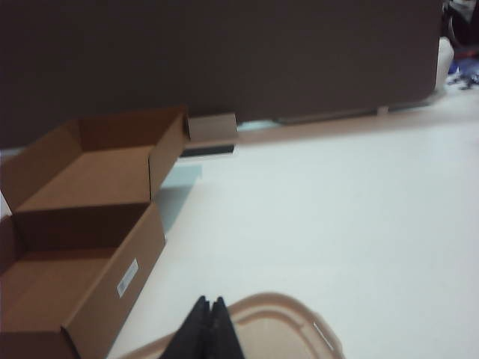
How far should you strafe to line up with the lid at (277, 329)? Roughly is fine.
Right 3 cm

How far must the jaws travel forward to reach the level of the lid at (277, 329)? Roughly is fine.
About 12 cm

